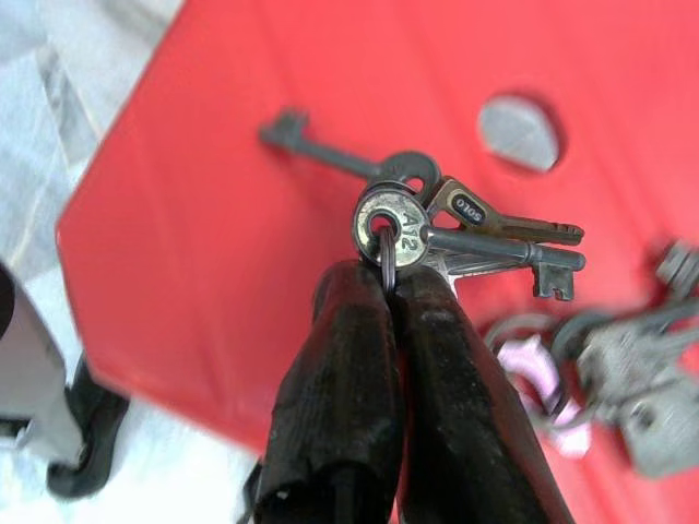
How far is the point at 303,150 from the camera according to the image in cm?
13.8

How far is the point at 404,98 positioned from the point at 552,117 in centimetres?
4.7

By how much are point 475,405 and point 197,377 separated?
9.5 cm

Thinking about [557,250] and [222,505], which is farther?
[222,505]

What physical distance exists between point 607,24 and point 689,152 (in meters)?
0.050

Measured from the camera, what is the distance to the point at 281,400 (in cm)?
6.1

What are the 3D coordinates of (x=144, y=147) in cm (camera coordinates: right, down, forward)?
(-6.5, -3.5, 14.3)

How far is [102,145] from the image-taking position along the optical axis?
14.5cm

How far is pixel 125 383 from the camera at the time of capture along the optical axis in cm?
13.2

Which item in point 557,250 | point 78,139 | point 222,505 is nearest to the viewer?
point 557,250

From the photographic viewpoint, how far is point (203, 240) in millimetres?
135

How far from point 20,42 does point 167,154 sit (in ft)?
2.392

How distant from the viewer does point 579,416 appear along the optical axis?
11.4 cm

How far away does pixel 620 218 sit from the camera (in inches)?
5.08

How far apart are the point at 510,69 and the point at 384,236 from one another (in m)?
0.082

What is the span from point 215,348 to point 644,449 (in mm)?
116

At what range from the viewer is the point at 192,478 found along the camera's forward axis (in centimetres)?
53.6

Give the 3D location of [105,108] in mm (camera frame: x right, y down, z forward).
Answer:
(-346, -211, 636)

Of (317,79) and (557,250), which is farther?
(317,79)

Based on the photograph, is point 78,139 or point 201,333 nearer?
point 201,333

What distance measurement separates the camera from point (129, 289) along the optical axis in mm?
134

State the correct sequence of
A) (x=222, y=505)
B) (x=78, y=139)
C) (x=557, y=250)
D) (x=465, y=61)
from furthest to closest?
1. (x=78, y=139)
2. (x=222, y=505)
3. (x=465, y=61)
4. (x=557, y=250)

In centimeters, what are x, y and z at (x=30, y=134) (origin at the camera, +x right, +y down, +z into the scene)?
(-45.2, -17.2, 63.4)
